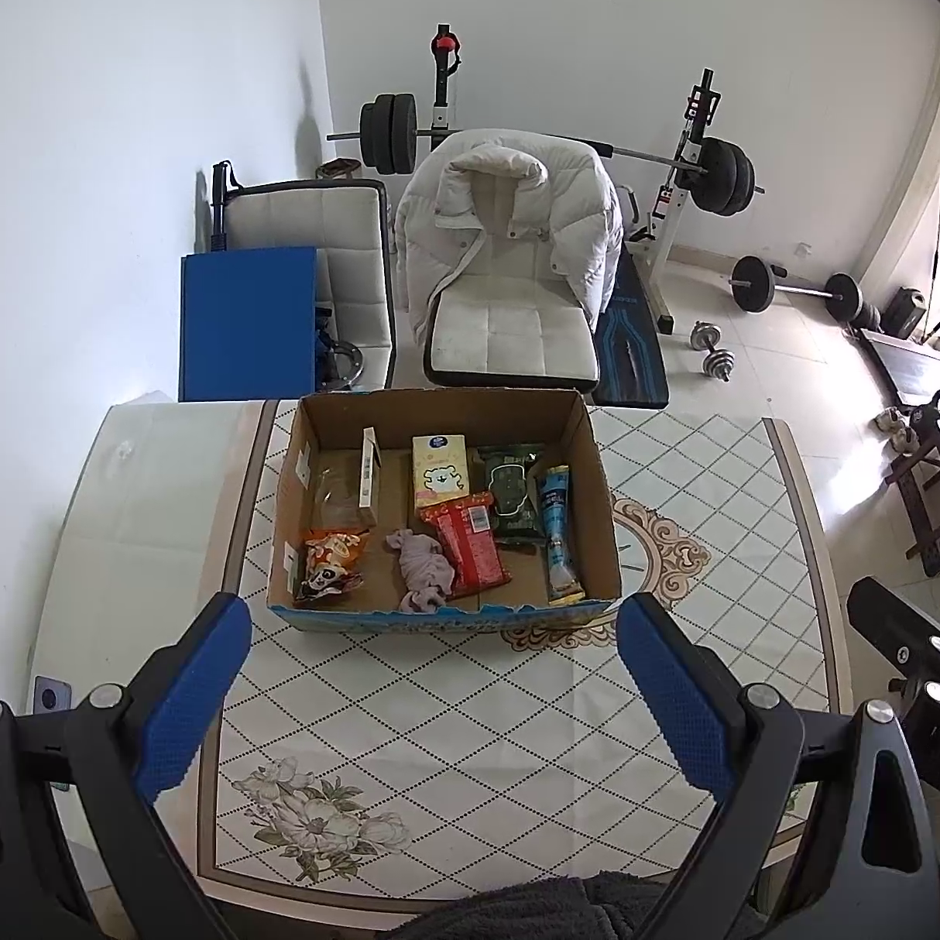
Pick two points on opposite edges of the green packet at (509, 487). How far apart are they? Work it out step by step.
Physical size ≈ 12.1 cm
Edges: (509, 445), (511, 544)
Size in the image = √((511 − 509)² + (544 − 445)²) = 99 px
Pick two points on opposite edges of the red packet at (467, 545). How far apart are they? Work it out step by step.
Physical size ≈ 10.9 cm
Edges: (454, 499), (481, 590)
Size in the image = √((481 − 454)² + (590 − 499)²) = 95 px
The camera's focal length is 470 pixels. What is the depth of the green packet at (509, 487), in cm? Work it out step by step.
Depth = focal length × physical size / size in the image = 470 × 12.1 / 99 = 57.4 cm
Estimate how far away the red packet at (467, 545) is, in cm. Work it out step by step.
Depth = focal length × physical size / size in the image = 470 × 10.9 / 95 = 53.9 cm
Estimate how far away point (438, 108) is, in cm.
138.4
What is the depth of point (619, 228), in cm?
113.8
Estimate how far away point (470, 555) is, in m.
0.52
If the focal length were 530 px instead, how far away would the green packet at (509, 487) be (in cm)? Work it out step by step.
Depth = focal length × physical size / size in the image = 530 × 12.1 / 99 = 64.8 cm
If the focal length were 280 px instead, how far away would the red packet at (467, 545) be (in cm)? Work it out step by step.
Depth = focal length × physical size / size in the image = 280 × 10.9 / 95 = 32.1 cm
